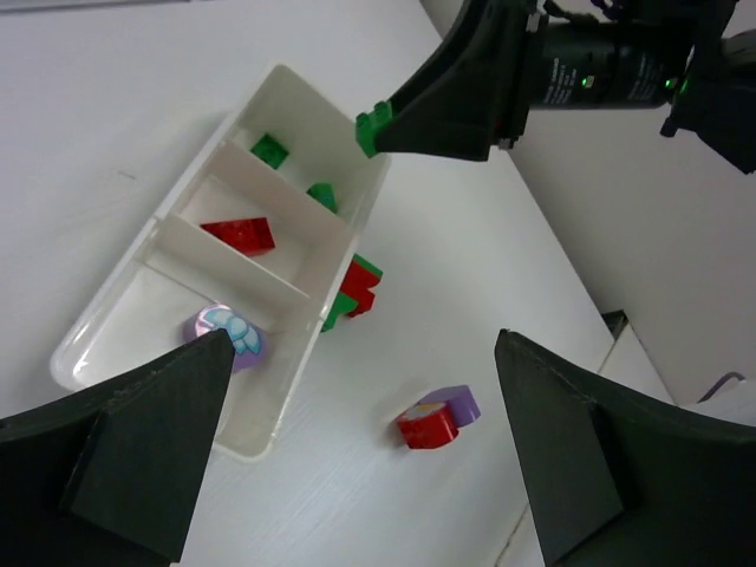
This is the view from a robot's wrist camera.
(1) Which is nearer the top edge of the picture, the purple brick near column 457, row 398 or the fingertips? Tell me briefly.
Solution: The fingertips are nearer the top of the picture than the purple brick near column 457, row 398.
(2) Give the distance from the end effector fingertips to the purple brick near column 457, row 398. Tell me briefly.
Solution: 34.5 cm away.
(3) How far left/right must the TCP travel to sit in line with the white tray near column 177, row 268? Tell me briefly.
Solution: From here, 16.6 cm to the left.
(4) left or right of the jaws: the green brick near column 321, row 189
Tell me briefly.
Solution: The green brick near column 321, row 189? left.
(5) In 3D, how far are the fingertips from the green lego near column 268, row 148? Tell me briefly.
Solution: 37.5 cm in a straight line.
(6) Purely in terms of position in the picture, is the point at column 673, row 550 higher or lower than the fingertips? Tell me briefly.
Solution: The point at column 673, row 550 is lower in the picture.
